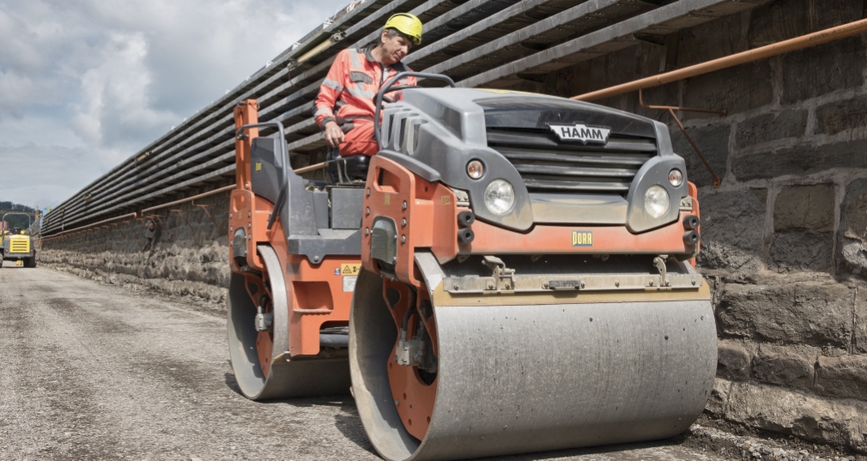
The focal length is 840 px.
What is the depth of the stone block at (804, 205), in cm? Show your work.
Endpoints: (773, 208), (834, 208)
Actual span ≈ 28.8 cm
Apparent span = 834 - 773 = 61 px
Depth = focal length · actual span / apparent span = 840 · 28.8 / 61 = 396.6 cm
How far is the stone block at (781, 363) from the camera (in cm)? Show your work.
Endpoints: (752, 369), (814, 369)
Actual span ≈ 29.2 cm
Apparent span = 814 - 752 = 62 px
Depth = focal length · actual span / apparent span = 840 · 29.2 / 62 = 395.6 cm
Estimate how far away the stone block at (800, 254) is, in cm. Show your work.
Endpoints: (769, 251), (832, 251)
Actual span ≈ 30.2 cm
Apparent span = 832 - 769 = 63 px
Depth = focal length · actual span / apparent span = 840 · 30.2 / 63 = 402.7 cm
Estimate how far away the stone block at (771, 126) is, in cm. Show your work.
Endpoints: (735, 134), (807, 120)
Actual span ≈ 36.2 cm
Apparent span = √((807 - 735)² + (134 - 120)²) = 73 px
Depth = focal length · actual span / apparent span = 840 · 36.2 / 73 = 416.5 cm
